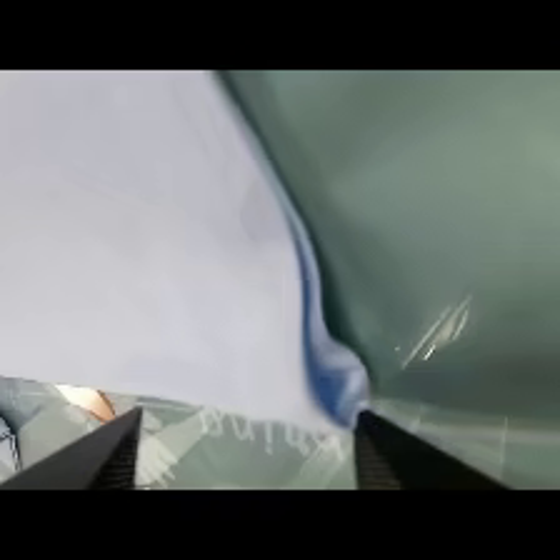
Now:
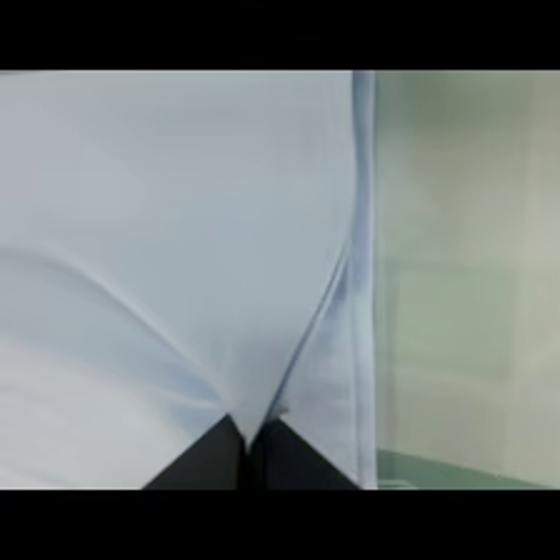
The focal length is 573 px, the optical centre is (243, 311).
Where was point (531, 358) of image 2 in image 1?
out of view
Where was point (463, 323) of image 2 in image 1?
out of view
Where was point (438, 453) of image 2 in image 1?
out of view
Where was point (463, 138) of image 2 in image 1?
out of view
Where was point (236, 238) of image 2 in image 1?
out of view
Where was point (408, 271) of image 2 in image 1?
out of view
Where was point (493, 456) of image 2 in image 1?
out of view
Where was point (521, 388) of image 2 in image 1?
out of view
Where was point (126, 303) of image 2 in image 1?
out of view
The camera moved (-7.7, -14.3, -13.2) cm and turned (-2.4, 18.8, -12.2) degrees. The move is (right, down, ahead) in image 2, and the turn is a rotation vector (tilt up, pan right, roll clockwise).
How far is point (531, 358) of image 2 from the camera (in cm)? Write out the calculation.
Match in image 1: out of view, so can't triangulate
Estimated depth ≈ 18.0 cm
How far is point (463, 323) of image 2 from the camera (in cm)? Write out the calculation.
Match in image 1: out of view, so can't triangulate
Estimated depth ≈ 18.6 cm
